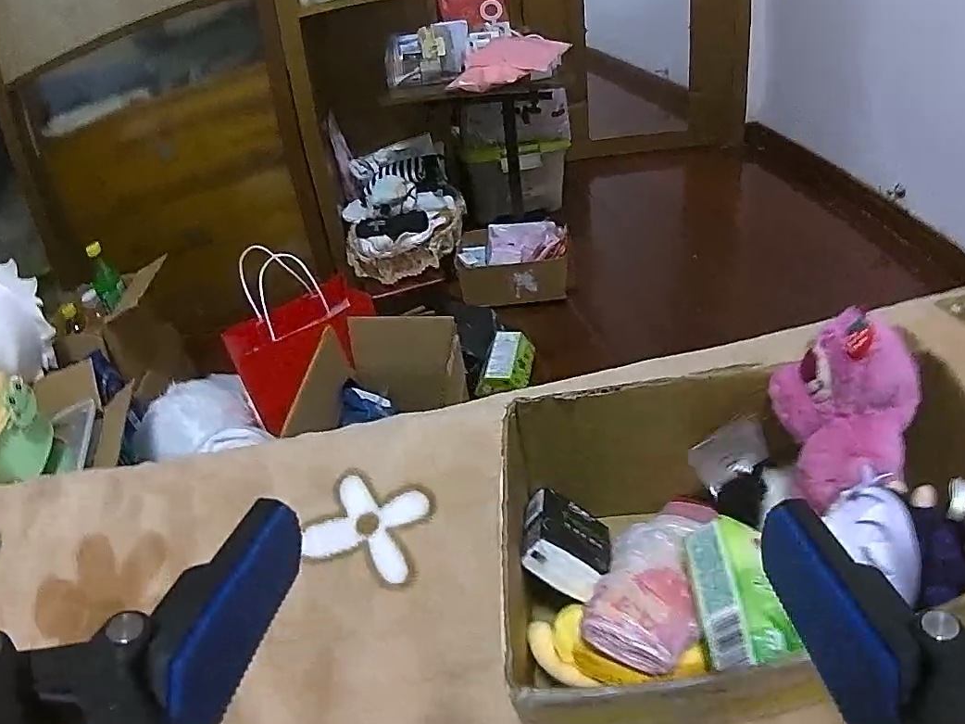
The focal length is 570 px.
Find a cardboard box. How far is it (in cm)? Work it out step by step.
Position in the image: (408, 359)
Edge pixels: (303, 382), (459, 350)
Apparent span = √((459 - 303)² + (382 - 350)²) = 159 px
True span ≈ 22.3 cm
Distance = focal length · true span / apparent span = 570 · 22.3 / 159 = 79.9 cm
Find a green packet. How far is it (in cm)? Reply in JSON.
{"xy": [743, 618], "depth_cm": 19.7}
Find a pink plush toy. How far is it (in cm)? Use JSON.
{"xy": [851, 396], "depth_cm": 23.1}
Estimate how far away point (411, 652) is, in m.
0.278
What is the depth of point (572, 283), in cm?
137.8
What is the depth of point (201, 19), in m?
0.938
